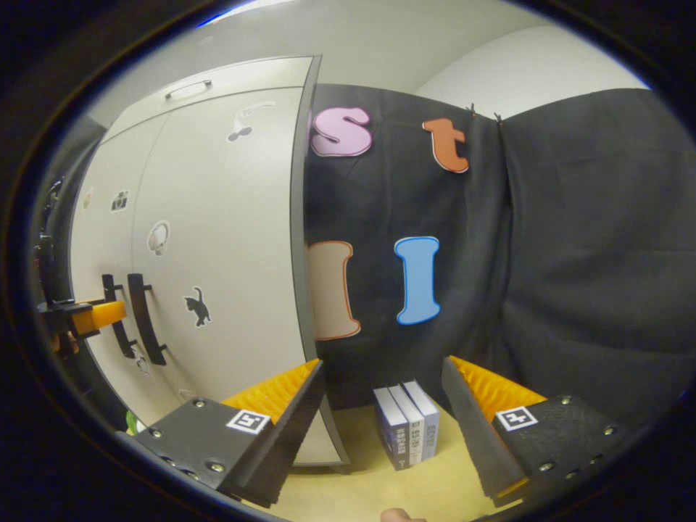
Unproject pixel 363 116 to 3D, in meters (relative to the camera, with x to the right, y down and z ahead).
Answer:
(0.030, -0.539, 0.628)

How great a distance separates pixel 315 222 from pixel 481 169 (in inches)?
24.83

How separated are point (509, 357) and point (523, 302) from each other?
0.290 metres

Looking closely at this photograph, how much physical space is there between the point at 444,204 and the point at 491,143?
429 millimetres

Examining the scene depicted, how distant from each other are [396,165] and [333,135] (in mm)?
221

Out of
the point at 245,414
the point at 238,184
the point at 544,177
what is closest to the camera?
the point at 245,414

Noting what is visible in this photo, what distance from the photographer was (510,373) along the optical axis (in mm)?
697

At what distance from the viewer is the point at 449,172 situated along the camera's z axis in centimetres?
68.0

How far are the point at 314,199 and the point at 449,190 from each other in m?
0.440

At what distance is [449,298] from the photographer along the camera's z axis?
2.342ft

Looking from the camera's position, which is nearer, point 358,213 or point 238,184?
point 238,184

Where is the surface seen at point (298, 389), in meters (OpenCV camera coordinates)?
(-0.030, 0.078, 0.106)

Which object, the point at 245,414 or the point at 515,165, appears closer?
the point at 245,414

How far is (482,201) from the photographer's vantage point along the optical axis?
69.4cm

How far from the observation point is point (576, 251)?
474mm

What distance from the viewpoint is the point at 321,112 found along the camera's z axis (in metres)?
0.609

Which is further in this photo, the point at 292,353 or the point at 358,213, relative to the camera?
the point at 358,213

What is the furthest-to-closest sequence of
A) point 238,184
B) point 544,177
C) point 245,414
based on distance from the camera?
point 544,177 > point 238,184 > point 245,414

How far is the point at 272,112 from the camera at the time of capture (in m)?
0.277

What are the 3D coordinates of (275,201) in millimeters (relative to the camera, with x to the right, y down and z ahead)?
(-95, -86, 279)

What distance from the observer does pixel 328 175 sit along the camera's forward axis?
1.989 ft

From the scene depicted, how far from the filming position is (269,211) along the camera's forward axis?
0.278m

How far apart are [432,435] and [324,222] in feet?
2.100
